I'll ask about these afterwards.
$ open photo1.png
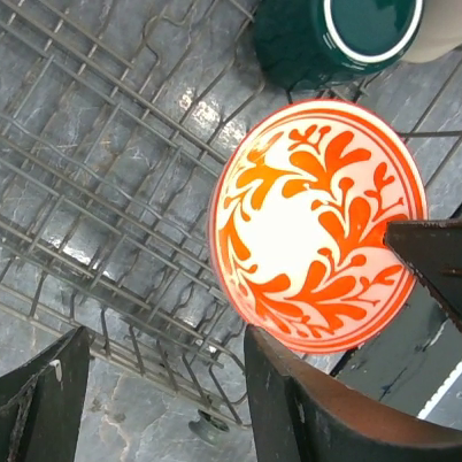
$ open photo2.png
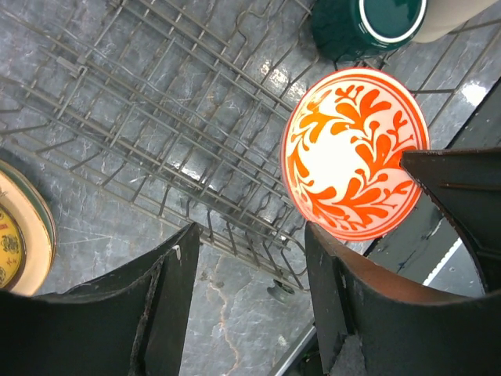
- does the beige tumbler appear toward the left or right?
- Right
